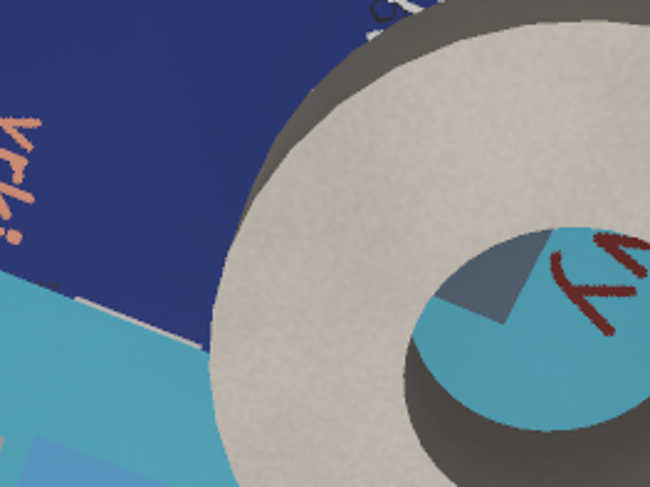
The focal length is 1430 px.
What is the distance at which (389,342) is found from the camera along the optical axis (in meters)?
0.137

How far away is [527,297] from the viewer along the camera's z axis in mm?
155

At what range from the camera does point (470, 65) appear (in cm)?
12.6

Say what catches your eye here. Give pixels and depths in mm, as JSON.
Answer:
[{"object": "book", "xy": [55, 75], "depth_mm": 150}]

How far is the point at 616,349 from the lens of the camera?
0.156 m

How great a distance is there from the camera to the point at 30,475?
16.8 centimetres

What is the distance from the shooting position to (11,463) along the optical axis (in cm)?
16.7
